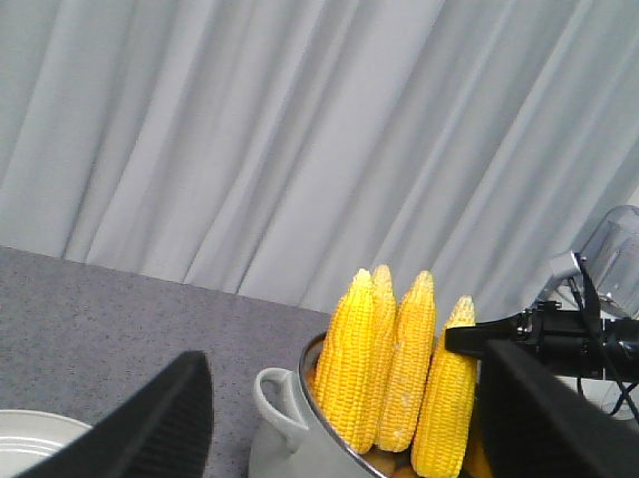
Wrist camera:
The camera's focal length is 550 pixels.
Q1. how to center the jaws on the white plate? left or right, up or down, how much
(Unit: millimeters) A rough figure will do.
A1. left by 240 mm, then down by 230 mm

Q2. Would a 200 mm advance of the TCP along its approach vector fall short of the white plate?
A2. yes

